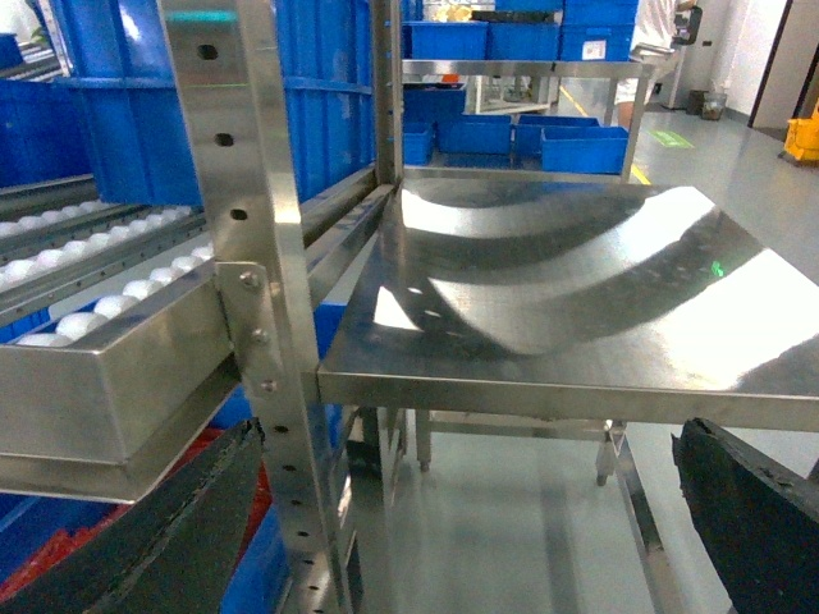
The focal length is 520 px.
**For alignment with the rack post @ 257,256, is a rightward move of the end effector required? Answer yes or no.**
No.

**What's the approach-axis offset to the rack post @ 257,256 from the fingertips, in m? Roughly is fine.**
0.25 m.

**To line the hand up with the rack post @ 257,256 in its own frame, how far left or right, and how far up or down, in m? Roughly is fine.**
Left: 0.12 m; down: 0.07 m.

